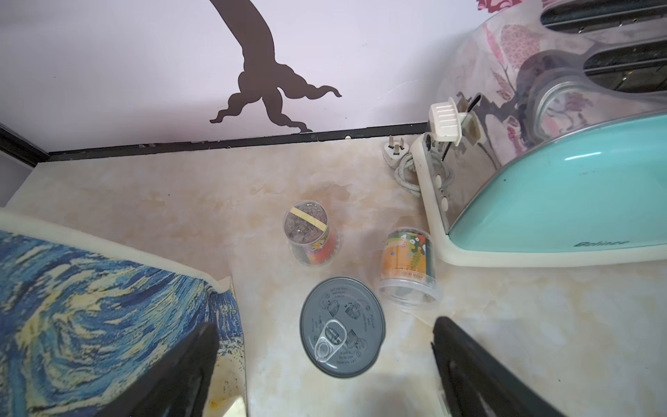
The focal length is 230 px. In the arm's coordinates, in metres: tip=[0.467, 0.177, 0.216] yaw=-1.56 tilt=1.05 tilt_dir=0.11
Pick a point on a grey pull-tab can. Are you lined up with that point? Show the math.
Grey pull-tab can: pixel (343, 326)
Where the gripper would land if it went straight down: (352, 352)
Gap right in the picture ≈ -0.007 m
Gap up in the picture ≈ 0.018 m
Picture right, in the arm's axes = (cos(yaw), sin(yaw)) = (cos(-1.56), sin(-1.56)) = (0.011, -1.000)
Picture up, in the arm's axes = (-sin(yaw), cos(yaw)) = (1.000, 0.011)
Move = gap right × picture right + gap up × picture up = -0.007 × (0.011, -1.000) + 0.018 × (1.000, 0.011) = (0.018, 0.007) m
New position = tip + move = (0.467, 0.177) + (0.018, 0.007) = (0.485, 0.184) m
Length of the move = √(0.018² + 0.007²) = 0.019 m
Lined up (within 0.02 m)? 0.019 < 0.02, so yes
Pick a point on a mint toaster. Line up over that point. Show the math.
Mint toaster: pixel (559, 202)
Where the gripper would land if it went straight down: (352, 352)
Gap right in the picture ≈ 0.170 m
Gap up in the picture ≈ 0.091 m
Picture right, in the arm's axes = (cos(yaw), sin(yaw)) = (cos(-1.56), sin(-1.56)) = (0.011, -1.000)
Picture up, in the arm's axes = (-sin(yaw), cos(yaw)) = (1.000, 0.011)
Move = gap right × picture right + gap up × picture up = 0.170 × (0.011, -1.000) + 0.091 × (1.000, 0.011) = (0.093, -0.169) m
New position = tip + move = (0.467, 0.177) + (0.093, -0.169) = (0.560, 0.008) m
Length of the move = √(0.093² + (-0.169)²) = 0.193 m
Lined up before the move (within 0.02 m)? 0.193 ≥ 0.02, so no
